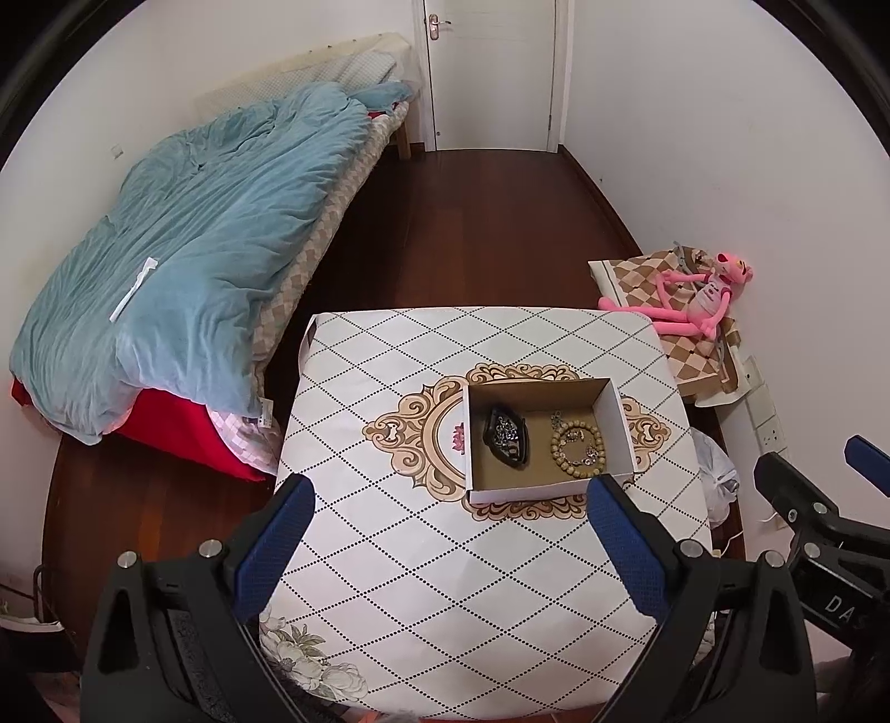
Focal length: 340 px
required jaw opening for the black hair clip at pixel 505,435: 6 cm
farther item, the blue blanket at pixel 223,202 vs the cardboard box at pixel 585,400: The blue blanket
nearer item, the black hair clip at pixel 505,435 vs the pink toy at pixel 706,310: The black hair clip
